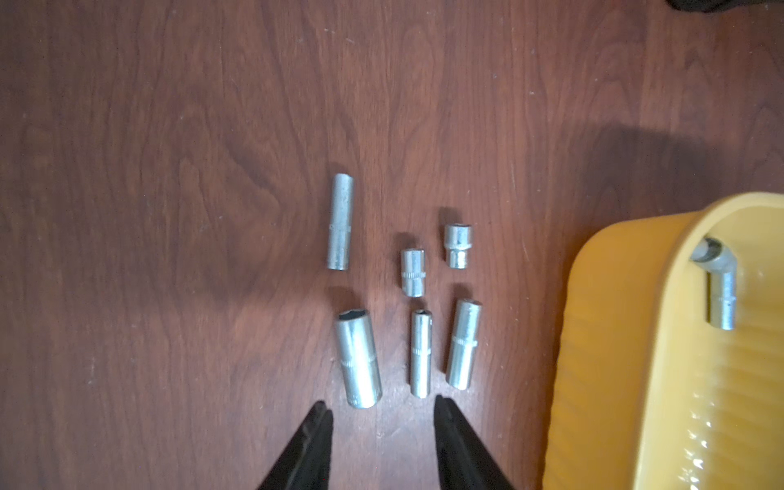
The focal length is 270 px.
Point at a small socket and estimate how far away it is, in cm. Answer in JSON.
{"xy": [458, 233], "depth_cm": 15.4}
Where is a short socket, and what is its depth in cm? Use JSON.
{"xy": [412, 256], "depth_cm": 15.2}
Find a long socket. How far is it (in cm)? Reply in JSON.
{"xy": [339, 247], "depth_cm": 14.7}
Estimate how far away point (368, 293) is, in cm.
16.1
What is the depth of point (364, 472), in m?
0.17
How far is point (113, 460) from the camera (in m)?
0.14
